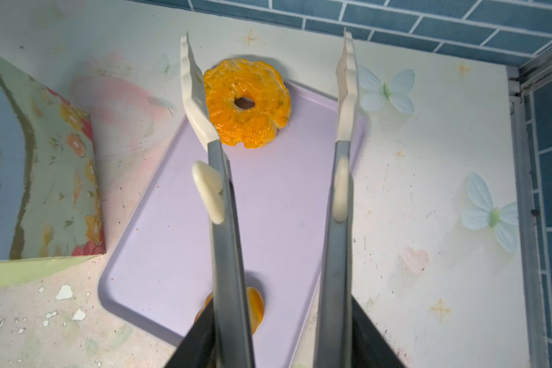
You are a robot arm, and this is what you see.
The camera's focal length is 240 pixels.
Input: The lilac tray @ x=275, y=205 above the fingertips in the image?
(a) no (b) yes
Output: b
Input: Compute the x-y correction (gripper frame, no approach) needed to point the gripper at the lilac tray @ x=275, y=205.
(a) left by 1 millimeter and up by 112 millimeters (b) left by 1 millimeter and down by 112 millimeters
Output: b
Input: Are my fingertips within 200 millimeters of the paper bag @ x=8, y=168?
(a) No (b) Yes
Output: a
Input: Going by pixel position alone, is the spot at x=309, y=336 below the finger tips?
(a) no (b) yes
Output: b
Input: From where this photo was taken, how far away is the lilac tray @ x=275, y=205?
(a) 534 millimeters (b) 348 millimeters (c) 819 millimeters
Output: b
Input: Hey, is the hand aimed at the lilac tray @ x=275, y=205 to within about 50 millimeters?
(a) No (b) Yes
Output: a
